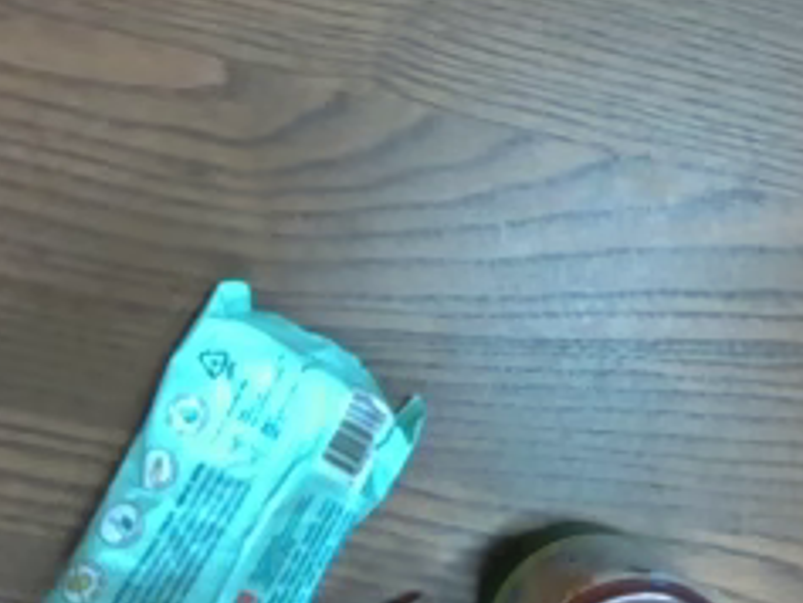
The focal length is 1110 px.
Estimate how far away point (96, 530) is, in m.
0.318
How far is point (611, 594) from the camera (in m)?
0.285
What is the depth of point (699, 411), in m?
0.377
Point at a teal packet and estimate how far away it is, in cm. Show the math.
Position in the image: (276, 445)
Edges: (122, 457), (324, 574)
Apparent span = √((324 − 122)² + (574 − 457)²) = 233 px
Physical span ≈ 7.0 cm
Depth = focal length × physical span ÷ apparent span = 1110 × 7.0 ÷ 233 = 33.3 cm
